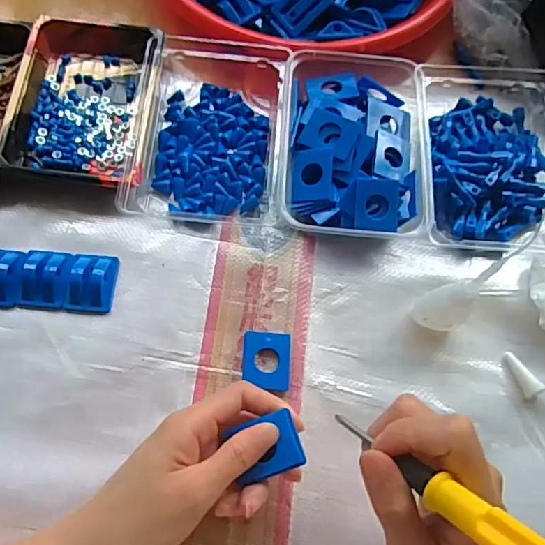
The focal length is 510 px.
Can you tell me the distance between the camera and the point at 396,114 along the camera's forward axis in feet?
1.45

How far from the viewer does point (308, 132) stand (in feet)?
1.35

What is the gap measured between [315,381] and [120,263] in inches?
6.69

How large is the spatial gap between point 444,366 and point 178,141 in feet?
0.90

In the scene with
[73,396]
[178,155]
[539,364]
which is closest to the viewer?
[73,396]

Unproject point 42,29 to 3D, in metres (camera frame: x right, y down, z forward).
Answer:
(-0.201, -0.209, 0.453)

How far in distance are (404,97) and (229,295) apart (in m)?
0.22

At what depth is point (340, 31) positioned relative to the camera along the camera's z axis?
18.00 inches

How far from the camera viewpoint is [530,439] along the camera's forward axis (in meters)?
0.35

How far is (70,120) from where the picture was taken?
42.9 centimetres

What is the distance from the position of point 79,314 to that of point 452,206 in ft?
0.97

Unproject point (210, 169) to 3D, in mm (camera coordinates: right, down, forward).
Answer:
(-51, -82, 420)

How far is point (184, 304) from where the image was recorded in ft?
1.24

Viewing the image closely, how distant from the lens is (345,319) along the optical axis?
0.38 metres

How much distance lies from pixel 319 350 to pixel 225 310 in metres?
0.07

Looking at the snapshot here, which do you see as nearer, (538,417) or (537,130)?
(538,417)

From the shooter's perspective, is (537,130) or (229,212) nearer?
(229,212)

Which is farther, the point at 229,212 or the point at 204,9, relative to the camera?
the point at 204,9

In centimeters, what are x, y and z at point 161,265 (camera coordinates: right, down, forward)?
(-8.5, -0.4, 38.8)

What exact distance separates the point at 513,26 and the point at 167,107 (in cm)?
30.6

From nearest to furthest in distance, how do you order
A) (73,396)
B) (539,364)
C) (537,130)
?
(73,396)
(539,364)
(537,130)

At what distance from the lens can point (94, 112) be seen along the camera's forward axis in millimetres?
437

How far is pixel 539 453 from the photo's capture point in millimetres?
349
